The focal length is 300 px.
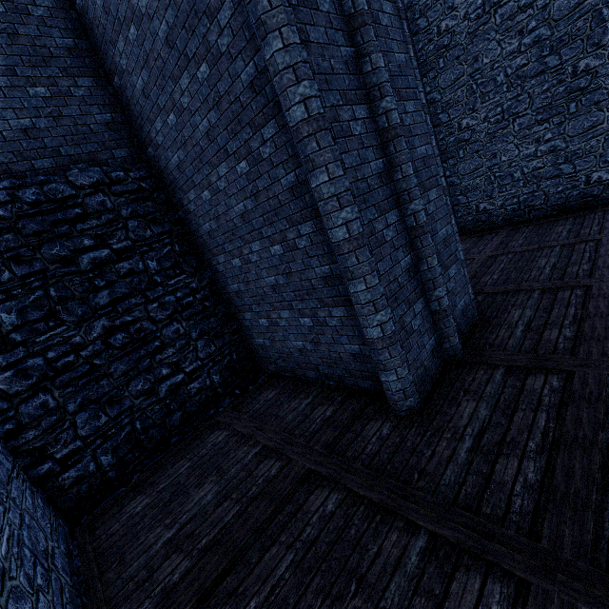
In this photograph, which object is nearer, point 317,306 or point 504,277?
point 317,306

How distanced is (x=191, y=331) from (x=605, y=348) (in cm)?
755

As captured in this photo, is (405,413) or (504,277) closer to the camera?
(405,413)

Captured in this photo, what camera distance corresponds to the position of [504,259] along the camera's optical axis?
9.20 metres

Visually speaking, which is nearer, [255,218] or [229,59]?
[229,59]

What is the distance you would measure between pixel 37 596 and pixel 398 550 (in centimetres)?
364

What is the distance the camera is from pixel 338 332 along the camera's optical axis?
5.49m

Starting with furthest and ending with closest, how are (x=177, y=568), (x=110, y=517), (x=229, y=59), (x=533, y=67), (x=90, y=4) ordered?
(x=533, y=67)
(x=90, y=4)
(x=110, y=517)
(x=229, y=59)
(x=177, y=568)

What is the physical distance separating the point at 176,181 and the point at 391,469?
7005mm

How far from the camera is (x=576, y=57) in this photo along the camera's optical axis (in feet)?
31.3

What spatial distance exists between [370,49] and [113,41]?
5365 mm

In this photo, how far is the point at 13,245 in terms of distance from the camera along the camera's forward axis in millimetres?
5375

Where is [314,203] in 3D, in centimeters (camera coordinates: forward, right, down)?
(452, 15, -151)

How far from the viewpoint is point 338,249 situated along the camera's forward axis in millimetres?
4137

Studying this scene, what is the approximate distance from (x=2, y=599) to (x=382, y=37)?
7817mm

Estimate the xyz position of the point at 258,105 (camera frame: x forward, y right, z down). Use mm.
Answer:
(4406, -668, -2885)

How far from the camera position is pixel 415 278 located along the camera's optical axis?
4945 millimetres

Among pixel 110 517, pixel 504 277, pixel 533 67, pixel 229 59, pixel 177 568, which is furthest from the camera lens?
pixel 533 67

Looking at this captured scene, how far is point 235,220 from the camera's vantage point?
605cm

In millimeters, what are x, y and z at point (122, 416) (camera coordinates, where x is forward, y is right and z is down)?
(6102, -3651, 2240)

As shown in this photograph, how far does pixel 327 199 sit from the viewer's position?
388 centimetres

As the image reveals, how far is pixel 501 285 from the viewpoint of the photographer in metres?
7.55

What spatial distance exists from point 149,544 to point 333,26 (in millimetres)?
7425
